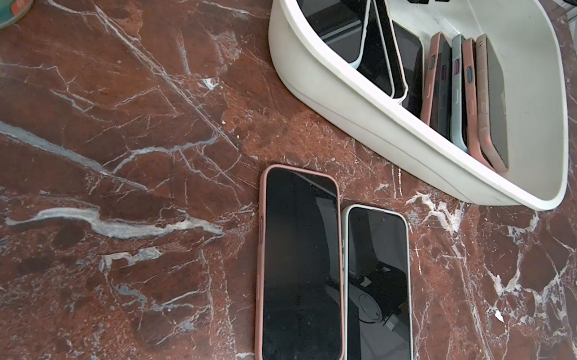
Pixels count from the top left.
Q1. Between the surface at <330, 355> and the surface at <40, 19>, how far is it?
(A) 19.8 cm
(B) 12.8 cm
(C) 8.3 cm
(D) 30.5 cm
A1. (D) 30.5 cm

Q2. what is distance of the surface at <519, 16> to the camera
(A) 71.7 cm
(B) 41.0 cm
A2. (B) 41.0 cm

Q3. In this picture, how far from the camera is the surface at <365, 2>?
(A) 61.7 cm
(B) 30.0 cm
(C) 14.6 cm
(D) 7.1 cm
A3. (B) 30.0 cm

